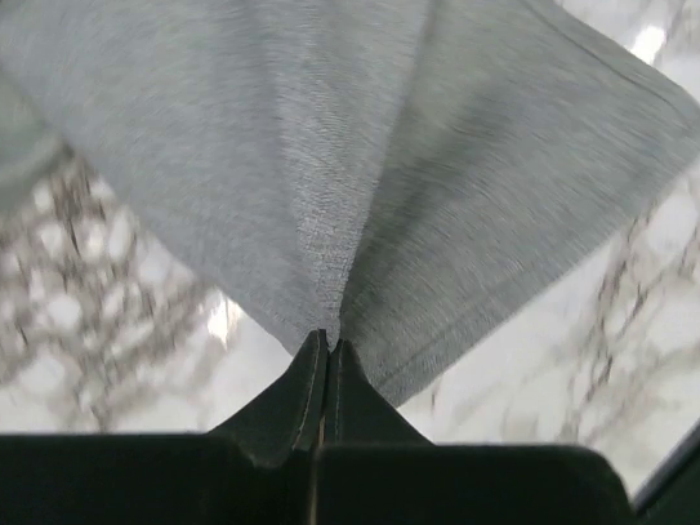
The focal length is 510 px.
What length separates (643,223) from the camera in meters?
0.28

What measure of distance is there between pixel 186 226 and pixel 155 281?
0.06m

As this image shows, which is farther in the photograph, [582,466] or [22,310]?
[22,310]

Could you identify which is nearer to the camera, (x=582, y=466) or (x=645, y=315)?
(x=582, y=466)

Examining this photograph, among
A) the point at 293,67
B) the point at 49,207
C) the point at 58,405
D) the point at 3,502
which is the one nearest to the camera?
the point at 3,502

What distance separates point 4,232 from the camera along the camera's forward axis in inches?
11.47

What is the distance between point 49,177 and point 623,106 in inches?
12.25

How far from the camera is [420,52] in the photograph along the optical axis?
264mm

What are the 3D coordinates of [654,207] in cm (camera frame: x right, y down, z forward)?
(16.9, -3.1, 27.8)

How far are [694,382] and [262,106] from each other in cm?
29.2

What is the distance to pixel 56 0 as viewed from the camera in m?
0.27

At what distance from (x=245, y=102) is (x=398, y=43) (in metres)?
0.08

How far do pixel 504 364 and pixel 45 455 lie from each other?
0.29m

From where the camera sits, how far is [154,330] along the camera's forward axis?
0.979 feet

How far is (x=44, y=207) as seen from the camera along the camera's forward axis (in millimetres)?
288

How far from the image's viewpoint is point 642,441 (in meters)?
0.30

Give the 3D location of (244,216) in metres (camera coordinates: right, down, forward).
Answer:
(-0.049, -0.022, 0.238)

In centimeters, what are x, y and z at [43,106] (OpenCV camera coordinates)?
(-16.3, -8.3, 27.2)

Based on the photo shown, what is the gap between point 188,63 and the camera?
0.26 metres

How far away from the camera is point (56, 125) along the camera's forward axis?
10.78 inches

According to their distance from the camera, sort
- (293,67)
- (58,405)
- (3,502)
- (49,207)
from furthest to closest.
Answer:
1. (58,405)
2. (49,207)
3. (293,67)
4. (3,502)

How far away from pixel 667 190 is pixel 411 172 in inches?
5.61
